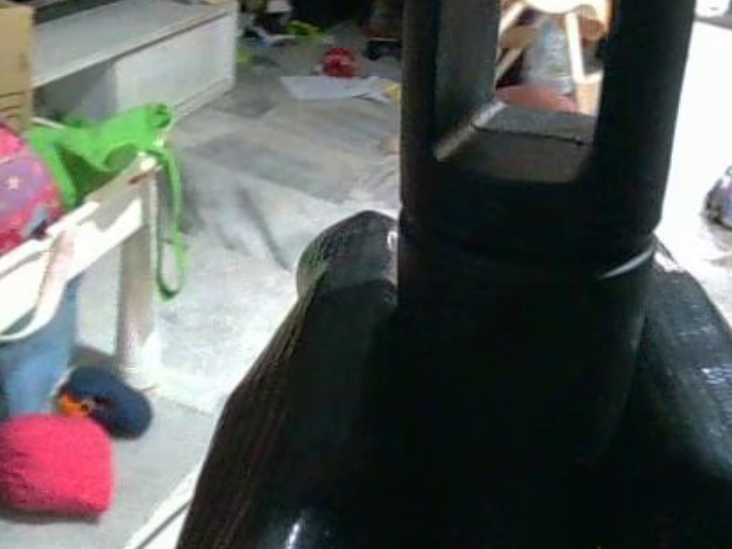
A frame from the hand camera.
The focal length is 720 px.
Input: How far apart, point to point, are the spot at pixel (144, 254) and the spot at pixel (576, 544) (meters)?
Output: 1.084 meters
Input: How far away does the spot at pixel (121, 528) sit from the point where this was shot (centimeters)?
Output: 104.3 centimeters
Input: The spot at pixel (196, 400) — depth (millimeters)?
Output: 1247 millimeters
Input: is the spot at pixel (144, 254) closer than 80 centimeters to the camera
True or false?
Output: False
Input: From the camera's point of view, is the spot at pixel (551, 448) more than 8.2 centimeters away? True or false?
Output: False
